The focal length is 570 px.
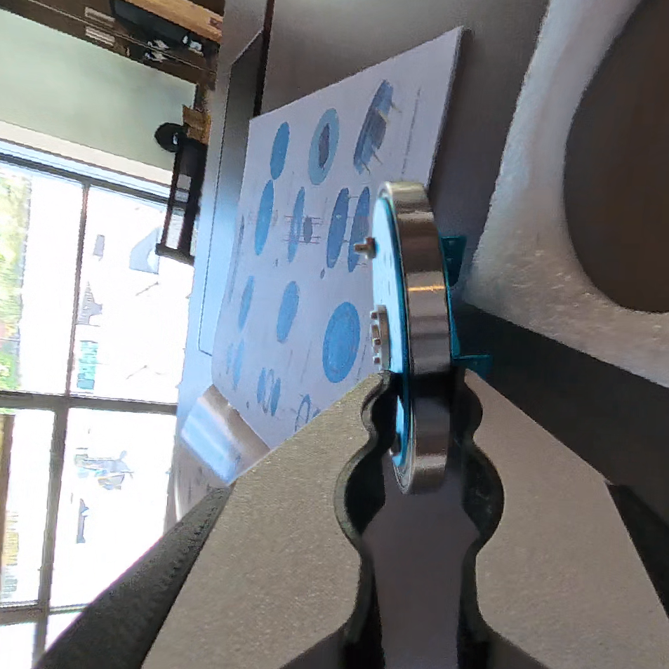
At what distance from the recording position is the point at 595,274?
5.72 inches

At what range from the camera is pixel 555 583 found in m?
0.068

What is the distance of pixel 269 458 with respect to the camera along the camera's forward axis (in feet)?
0.338

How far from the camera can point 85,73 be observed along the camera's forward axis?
3.668m

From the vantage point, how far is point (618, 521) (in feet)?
0.255

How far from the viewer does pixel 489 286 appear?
16.8cm

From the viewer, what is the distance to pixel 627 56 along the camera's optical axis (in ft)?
0.492

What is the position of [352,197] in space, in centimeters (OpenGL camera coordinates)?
(1.3, 6.3, -29.6)

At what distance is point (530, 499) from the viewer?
8.5 cm

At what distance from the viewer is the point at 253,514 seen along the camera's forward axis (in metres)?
0.090
